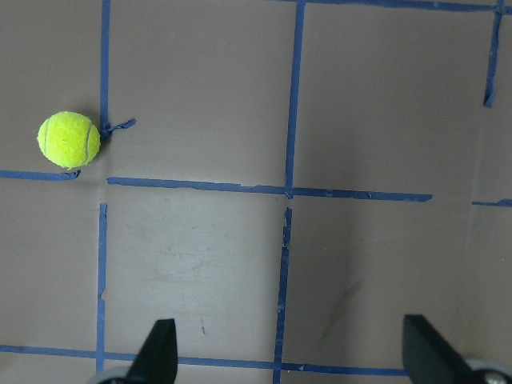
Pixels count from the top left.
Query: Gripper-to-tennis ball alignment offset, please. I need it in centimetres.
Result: left 22.7 centimeters / up 8.7 centimeters
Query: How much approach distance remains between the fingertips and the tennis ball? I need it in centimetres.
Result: around 26.4 centimeters
